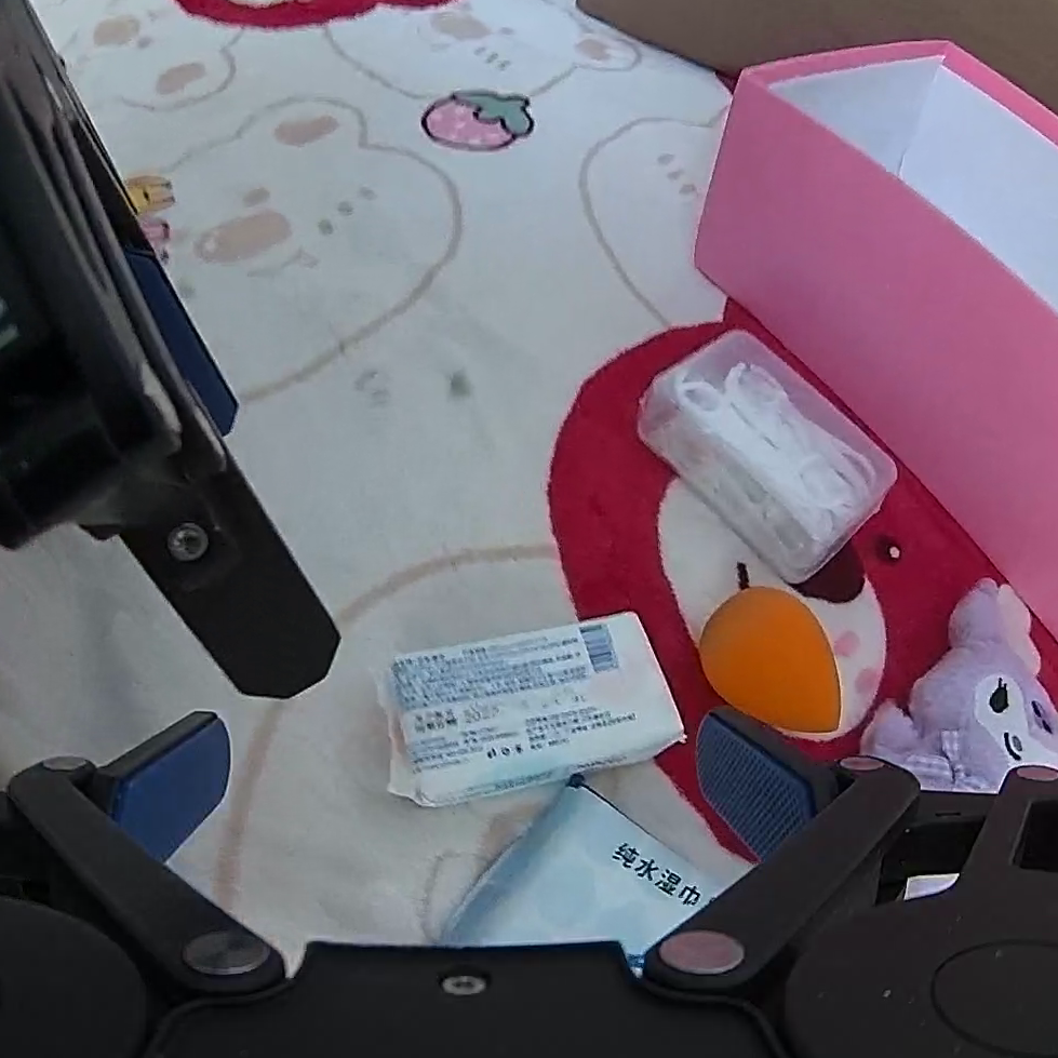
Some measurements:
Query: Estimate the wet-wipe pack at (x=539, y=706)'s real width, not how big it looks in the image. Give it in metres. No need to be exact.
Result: Roughly 0.04 m
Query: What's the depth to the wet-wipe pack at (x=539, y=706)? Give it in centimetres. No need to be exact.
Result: Roughly 22 cm
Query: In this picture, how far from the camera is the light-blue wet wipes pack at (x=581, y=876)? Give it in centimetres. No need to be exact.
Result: Roughly 20 cm
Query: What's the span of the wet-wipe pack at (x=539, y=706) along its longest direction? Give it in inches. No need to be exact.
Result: Roughly 3 in
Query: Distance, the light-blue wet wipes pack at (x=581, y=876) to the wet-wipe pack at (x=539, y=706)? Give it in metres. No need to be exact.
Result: Roughly 0.05 m
